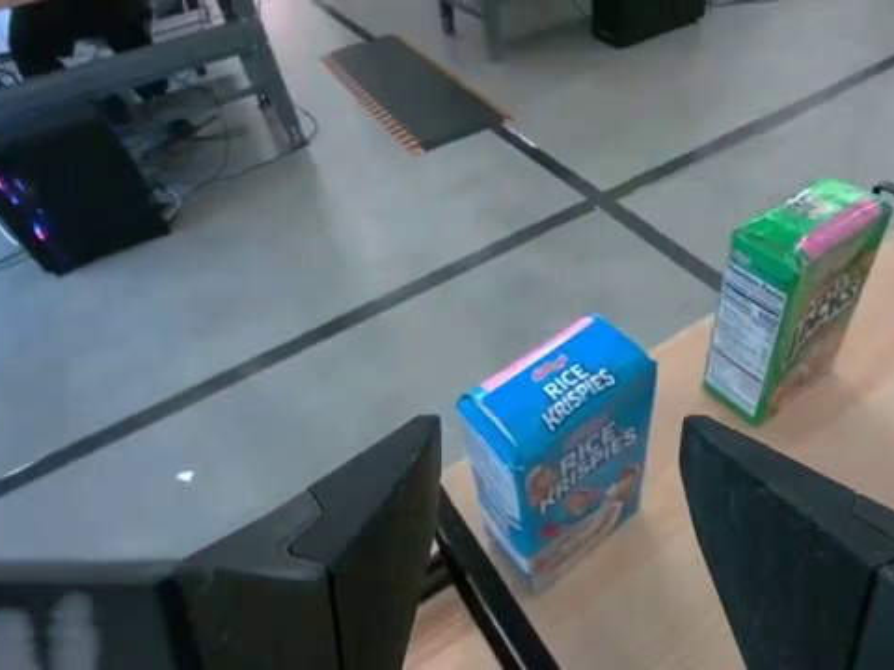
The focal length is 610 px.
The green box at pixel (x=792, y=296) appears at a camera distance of 27.9 cm.
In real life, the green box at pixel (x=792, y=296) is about 13.7 cm long.
